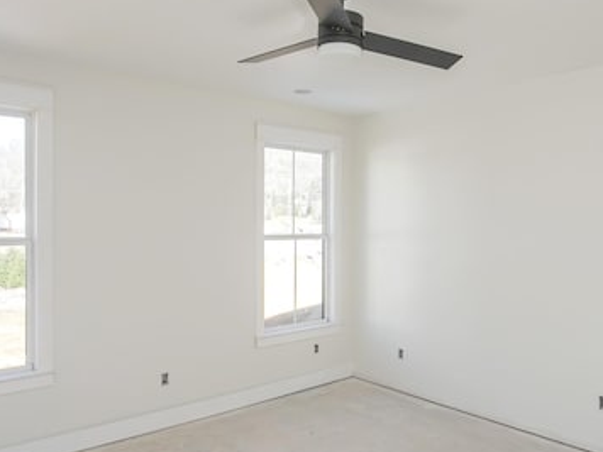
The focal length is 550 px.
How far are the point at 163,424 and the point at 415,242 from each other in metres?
2.65

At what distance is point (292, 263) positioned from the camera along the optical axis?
548 centimetres

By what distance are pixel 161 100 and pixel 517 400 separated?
372 cm

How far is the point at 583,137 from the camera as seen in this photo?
377cm

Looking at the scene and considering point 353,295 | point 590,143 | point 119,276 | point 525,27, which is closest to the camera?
point 525,27

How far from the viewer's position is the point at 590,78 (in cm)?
371

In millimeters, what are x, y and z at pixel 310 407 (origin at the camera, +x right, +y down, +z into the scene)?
(101, 1604, 4916)

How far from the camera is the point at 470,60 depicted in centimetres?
362

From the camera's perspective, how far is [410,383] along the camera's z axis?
518cm

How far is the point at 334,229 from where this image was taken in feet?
18.7

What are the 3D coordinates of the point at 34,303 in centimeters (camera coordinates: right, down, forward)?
(-181, 53, 407)

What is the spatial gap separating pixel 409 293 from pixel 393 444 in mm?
1568

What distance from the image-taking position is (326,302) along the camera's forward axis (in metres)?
5.78

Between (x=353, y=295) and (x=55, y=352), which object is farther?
(x=353, y=295)

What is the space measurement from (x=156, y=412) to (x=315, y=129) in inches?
115

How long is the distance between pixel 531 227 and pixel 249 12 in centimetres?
263

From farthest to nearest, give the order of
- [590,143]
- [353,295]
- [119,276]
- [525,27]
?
[353,295], [119,276], [590,143], [525,27]

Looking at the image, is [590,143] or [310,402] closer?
[590,143]

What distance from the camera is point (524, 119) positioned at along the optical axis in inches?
164

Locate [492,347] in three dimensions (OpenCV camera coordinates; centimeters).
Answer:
(160, 102, 443)

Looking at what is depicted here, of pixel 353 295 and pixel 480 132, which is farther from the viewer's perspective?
pixel 353 295

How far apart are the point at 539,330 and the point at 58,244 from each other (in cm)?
360

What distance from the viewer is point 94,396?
4.26 m
